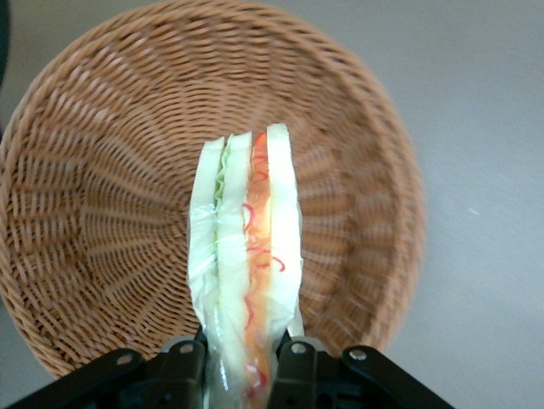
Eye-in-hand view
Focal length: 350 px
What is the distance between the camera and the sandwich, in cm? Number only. 14.1
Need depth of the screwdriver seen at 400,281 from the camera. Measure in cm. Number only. not in the image
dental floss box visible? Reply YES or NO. NO
